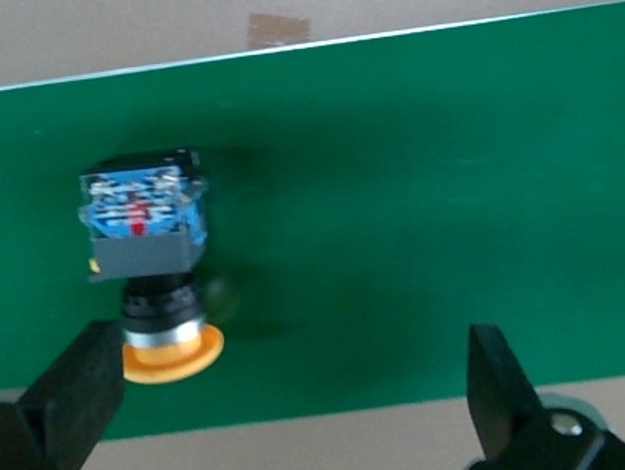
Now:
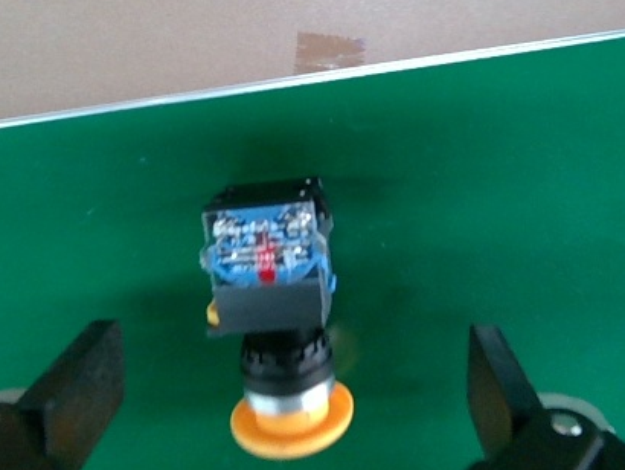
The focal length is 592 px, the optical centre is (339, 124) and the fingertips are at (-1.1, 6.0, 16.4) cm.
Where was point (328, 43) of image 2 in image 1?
[277, 23]
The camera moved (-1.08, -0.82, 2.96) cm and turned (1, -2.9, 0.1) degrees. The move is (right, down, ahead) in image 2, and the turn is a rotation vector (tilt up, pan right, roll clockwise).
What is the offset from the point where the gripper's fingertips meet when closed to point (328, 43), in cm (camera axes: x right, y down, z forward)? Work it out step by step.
In image 1: (277, 23)
Lens distortion: small
With the camera's turn undone = (277, 23) rotated by (-1, 2.9, -0.1) degrees = (307, 34)
Disparity in x = 307 - 328 = -21 px
Pixels from centre = 307 - 339 = -32 px
Depth = (focal length * move right - pixels from centre * move ahead) / disparity = (592 * (-1.08) - (-32) * 2.96) / (-21) = (-639.36 - (-94.72)) / (-21) = -544.64 / (-21) = 25.9 cm
Right of the camera = (x - centre x) * depth / focal length = (328 - 339) * 25.9 / 592 = -0.5 cm
Down from the camera = (y - centre y) * depth / focal length = (43 - 124) * 25.9 / 592 = -3.5 cm
Offset = (right, down, depth) - fingertips = (-0.5, -3.5, 25.9) - (-1.1, 6.0, 16.4) = (0.6, -9.5, 9.5) cm
Is that point where the fingertips would close? no
